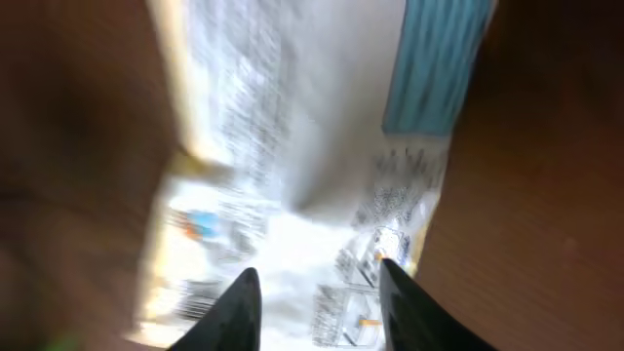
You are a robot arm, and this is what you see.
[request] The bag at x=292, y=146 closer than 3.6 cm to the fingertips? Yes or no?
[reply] No
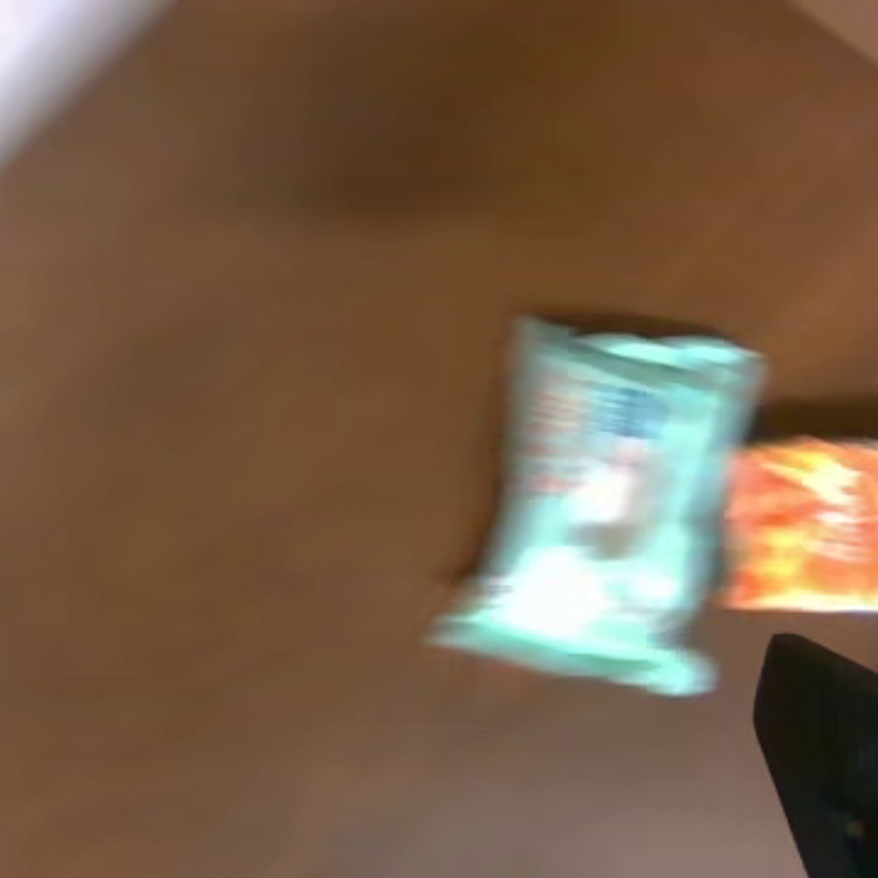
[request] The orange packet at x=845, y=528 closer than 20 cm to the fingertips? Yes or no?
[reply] No
